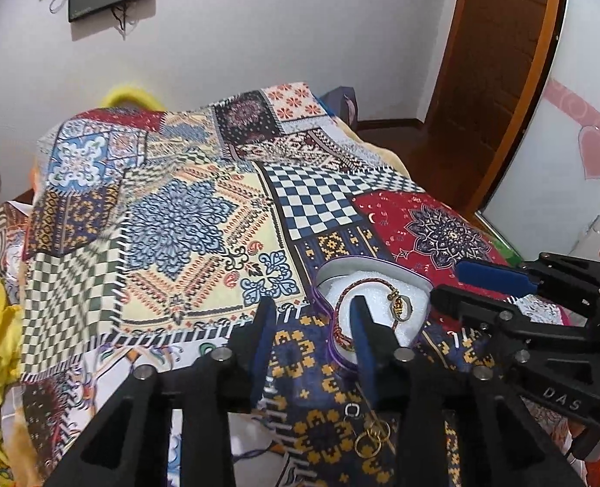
depth check: the wooden door near (500, 58) beyond point (427, 369)? Return a boolean.
=> true
Would you say point (380, 81) is behind point (192, 128), depth-wise, from the camera's view? Return a boolean.
=> true
Is point (467, 100) further back in the scene than point (250, 152)? Return a boolean.
=> true
